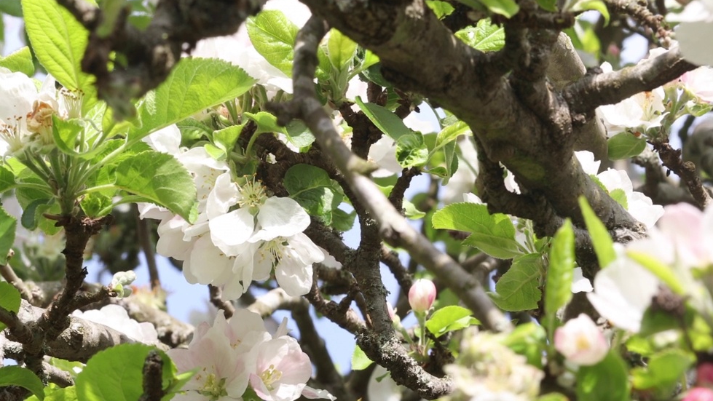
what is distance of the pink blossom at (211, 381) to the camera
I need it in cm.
Roughly 48.5 cm from the viewpoint.
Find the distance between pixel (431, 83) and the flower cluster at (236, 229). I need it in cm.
~10.5 cm
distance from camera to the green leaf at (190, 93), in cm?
Estimated at 43.9 cm.
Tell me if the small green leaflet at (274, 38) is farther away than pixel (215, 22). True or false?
True
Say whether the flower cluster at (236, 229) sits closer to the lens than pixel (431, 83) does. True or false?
False
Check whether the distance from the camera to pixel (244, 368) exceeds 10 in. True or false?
True
